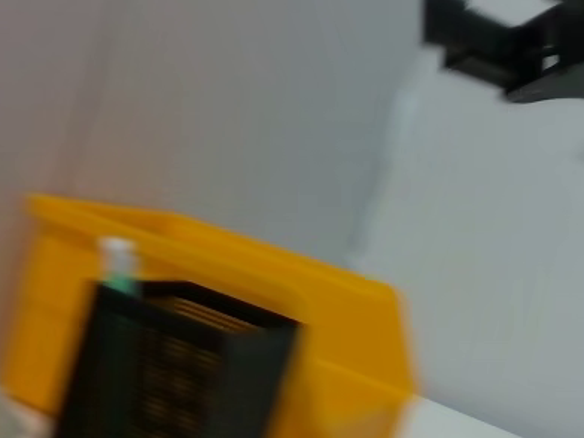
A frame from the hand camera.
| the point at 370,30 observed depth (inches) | 31.1 |
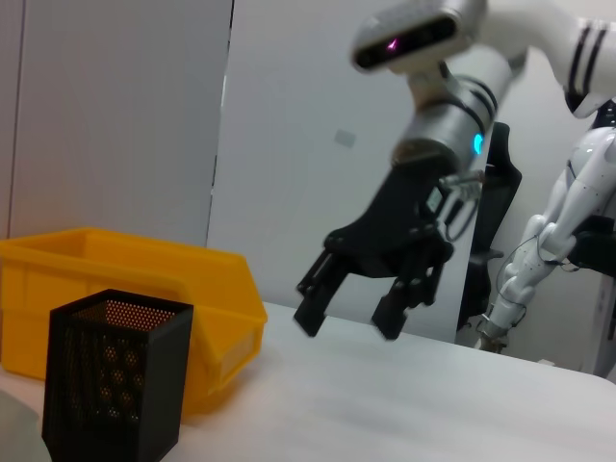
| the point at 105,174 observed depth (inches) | 25.7 |
